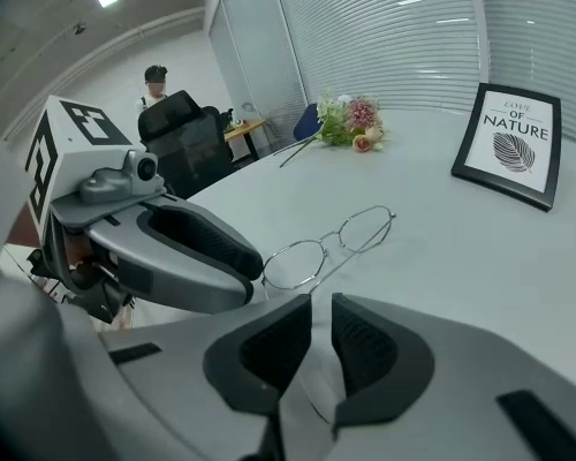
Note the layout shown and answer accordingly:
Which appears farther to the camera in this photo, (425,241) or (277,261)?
(277,261)

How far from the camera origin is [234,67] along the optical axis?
5.836 ft

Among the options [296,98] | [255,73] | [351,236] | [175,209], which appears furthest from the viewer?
[255,73]

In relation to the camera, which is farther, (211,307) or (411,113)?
(411,113)

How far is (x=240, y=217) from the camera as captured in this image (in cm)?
30.1

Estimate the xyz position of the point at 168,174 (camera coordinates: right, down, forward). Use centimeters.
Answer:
(-69.1, -29.7, 89.9)

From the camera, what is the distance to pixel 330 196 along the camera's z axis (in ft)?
0.83

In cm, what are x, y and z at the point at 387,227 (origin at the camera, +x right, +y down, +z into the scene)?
(11.1, -0.1, 17.4)

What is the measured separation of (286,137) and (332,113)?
4.929 ft

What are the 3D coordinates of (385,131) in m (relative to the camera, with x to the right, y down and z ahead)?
(0.218, -0.225, 0.319)

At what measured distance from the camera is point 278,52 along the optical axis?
981mm

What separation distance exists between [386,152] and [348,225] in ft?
0.71

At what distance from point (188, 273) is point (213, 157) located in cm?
100.3

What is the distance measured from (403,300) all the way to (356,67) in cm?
101.7

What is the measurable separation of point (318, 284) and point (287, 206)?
0.14 meters

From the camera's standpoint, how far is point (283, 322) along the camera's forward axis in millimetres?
79

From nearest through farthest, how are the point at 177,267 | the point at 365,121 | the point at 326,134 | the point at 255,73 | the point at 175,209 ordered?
the point at 177,267 → the point at 175,209 → the point at 365,121 → the point at 326,134 → the point at 255,73

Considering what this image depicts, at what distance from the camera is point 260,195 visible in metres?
0.33

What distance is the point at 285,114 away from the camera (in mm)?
1487

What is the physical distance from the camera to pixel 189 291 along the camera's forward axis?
0.291 feet

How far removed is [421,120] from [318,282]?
57.8 cm

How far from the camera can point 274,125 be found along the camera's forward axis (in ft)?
5.91

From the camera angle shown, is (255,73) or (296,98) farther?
(255,73)
